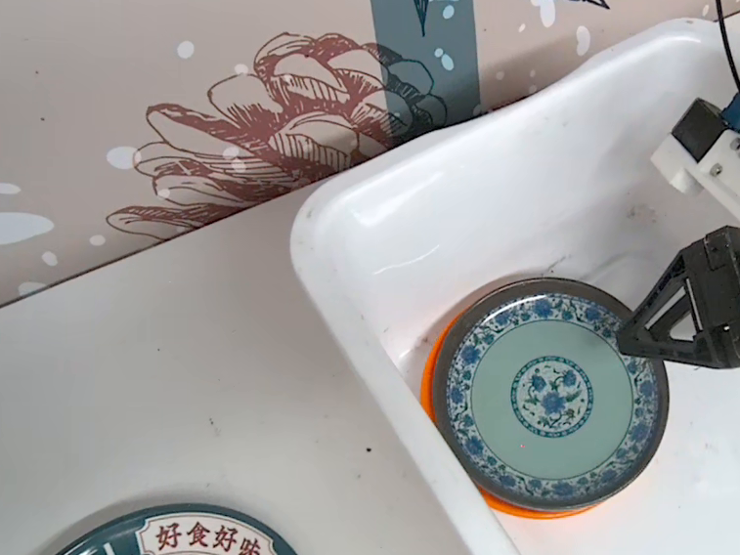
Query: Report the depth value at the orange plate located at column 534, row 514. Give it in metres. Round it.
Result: 0.38 metres.
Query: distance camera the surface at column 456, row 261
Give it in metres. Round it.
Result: 0.44 metres.
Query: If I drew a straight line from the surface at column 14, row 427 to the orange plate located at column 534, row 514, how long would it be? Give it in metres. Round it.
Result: 0.33 metres.
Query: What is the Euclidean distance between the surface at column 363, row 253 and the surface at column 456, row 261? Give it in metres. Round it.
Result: 0.08 metres.
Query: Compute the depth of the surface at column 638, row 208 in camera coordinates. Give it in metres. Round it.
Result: 0.50 metres.
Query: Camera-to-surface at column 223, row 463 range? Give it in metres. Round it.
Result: 0.44 metres.
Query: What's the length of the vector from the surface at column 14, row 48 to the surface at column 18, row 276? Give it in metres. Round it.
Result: 0.16 metres.
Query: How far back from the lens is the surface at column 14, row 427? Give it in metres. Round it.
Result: 0.47 metres.
